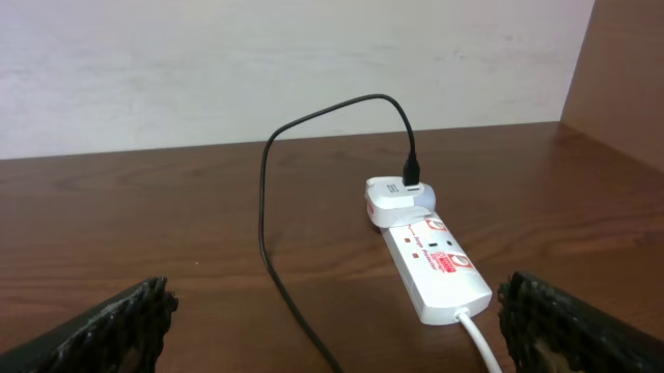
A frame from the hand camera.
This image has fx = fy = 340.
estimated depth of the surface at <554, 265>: 0.33 metres
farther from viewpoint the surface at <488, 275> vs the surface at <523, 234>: the surface at <523, 234>
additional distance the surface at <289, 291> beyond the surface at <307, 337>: 0.04 metres
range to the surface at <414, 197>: 0.35 metres
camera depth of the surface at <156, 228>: 0.40 metres
